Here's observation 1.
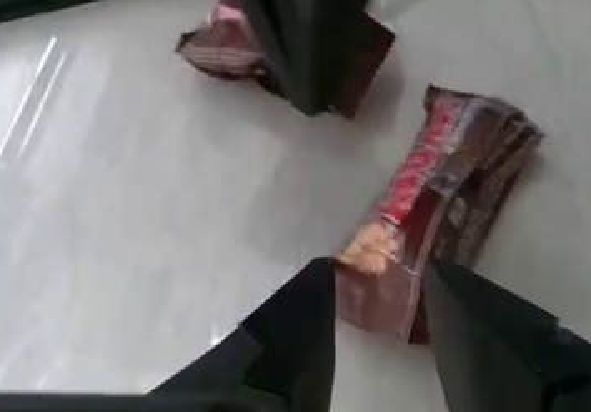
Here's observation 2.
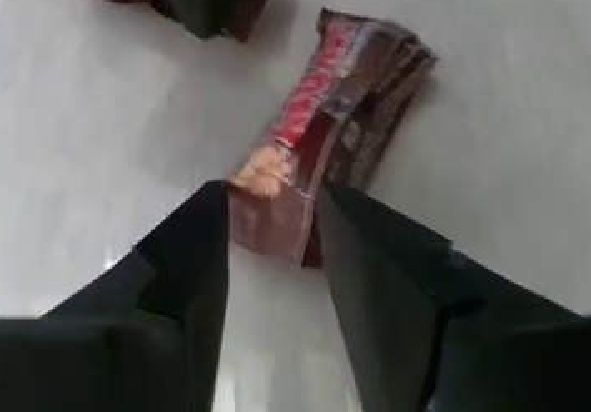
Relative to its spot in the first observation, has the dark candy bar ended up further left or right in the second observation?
Left.

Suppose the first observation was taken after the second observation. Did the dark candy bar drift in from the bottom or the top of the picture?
The top.

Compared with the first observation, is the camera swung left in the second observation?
No.

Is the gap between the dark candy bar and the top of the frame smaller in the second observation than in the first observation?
Yes.

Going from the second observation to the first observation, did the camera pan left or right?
Left.

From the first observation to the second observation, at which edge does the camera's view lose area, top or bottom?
Top.

